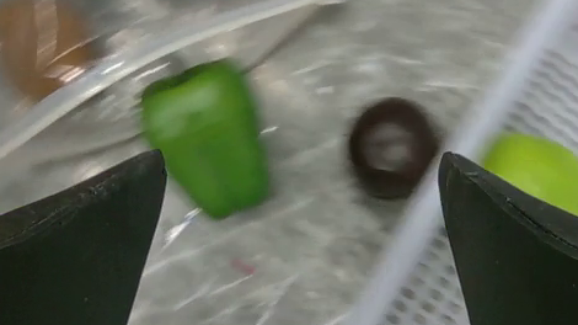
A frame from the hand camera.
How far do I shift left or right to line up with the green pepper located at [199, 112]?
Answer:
5.9 cm left
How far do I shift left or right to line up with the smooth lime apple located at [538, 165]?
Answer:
13.2 cm right
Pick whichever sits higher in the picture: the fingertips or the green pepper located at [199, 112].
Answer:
the green pepper located at [199, 112]
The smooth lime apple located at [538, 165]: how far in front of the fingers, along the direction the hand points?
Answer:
7.0 cm
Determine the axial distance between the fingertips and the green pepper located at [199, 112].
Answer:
8.2 cm
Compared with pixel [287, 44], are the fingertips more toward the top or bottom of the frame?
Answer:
bottom
